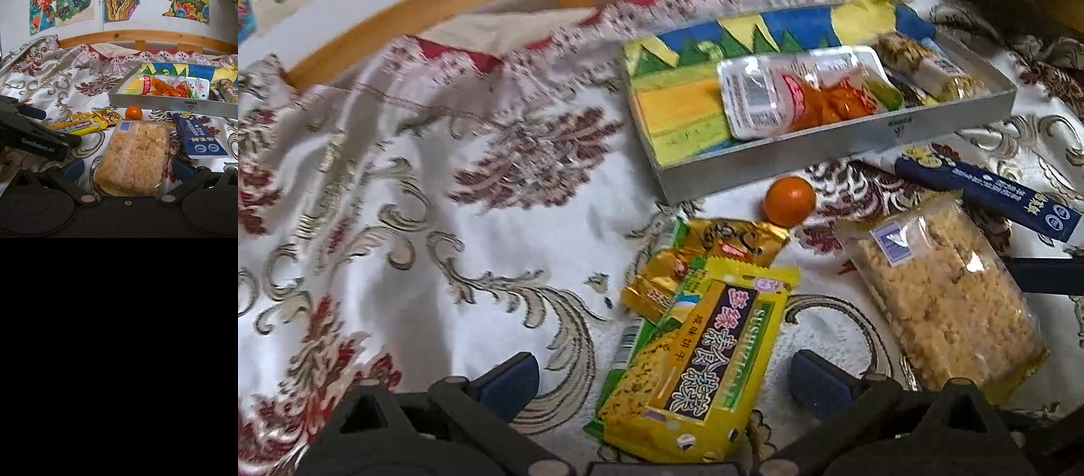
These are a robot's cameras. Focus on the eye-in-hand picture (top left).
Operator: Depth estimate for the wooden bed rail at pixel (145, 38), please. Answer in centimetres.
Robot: 52.2
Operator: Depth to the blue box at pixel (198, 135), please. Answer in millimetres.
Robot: 136
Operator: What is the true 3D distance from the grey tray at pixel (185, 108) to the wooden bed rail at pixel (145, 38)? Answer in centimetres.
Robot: 43.8
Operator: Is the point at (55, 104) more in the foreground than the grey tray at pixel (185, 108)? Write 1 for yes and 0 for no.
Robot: 0
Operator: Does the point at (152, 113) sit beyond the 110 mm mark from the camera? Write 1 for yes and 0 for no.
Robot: 1
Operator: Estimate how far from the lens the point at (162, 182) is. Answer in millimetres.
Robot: 127
